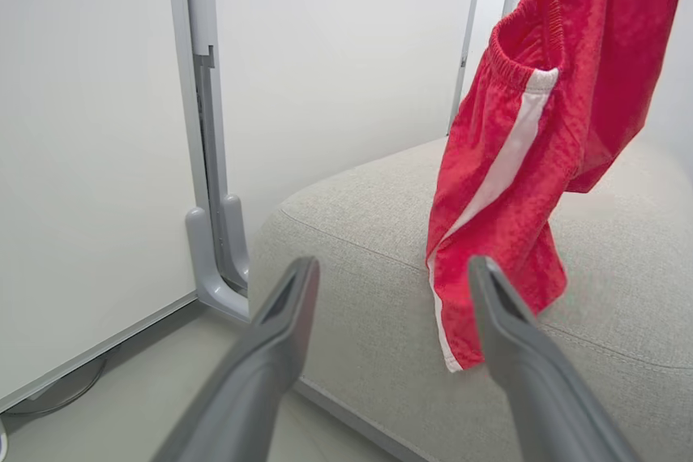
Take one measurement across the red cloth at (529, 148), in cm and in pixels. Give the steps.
True size ≈ 13.5 cm
Opposite edges: (456, 116), (598, 179)
Size in the image = √((598 − 456)² + (179 − 116)²) = 155 px
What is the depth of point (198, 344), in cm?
74.0
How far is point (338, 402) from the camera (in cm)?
51.5
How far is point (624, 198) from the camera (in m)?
0.583
